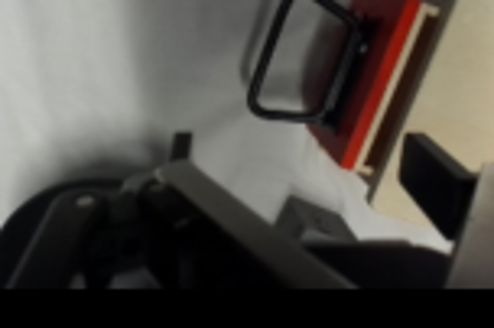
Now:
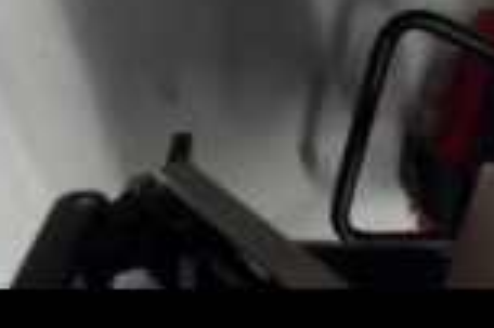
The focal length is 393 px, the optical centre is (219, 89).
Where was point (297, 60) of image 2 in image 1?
[244, 12]
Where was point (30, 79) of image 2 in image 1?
out of view
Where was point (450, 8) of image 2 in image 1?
out of view
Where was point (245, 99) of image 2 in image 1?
[211, 31]
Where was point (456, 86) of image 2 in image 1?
[337, 42]
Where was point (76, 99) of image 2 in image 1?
[111, 14]
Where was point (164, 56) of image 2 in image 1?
out of view
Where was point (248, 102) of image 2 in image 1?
[212, 33]
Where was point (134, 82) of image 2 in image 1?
[147, 10]
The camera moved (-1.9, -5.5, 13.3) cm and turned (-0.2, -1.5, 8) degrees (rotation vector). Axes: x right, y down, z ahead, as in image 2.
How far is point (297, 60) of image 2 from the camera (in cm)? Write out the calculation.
In image 1: (244, 12)
Lens distortion: small
Without the rotation = (244, 12) rotated by (0.2, 1.5, -8) degrees = (243, 7)
Parallax in x = 243 - 297 = -54 px
Pixels from centre = 243 - 219 = 24 px
Depth = (focal length · move right - pixels from centre · move ahead) / parallax = (393 · (-1.9) - 24 · 13.3) / (-54) = (-746.7 - 319.2) / (-54) = -1065.9 / (-54) = 19.7 cm
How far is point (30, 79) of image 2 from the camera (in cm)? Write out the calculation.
In image 1: out of view, so can't triangulate
Estimated depth ≈ 18.7 cm
